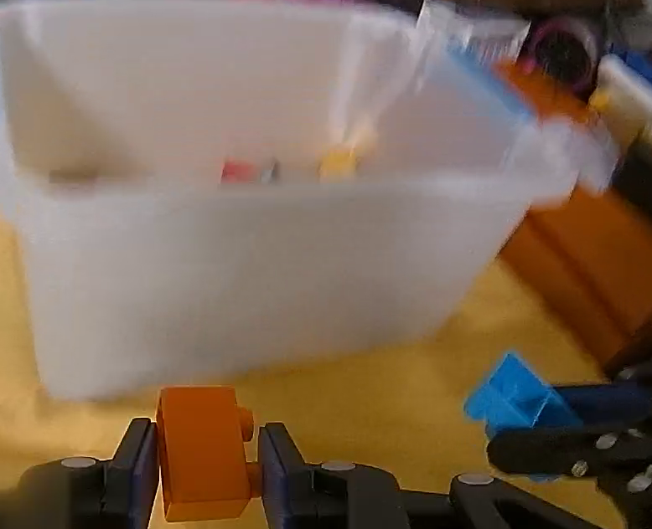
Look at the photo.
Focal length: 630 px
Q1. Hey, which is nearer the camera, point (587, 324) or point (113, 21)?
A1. Point (113, 21)

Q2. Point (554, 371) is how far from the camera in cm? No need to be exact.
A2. About 37 centimeters

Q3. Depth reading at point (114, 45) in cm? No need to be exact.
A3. About 31 centimeters

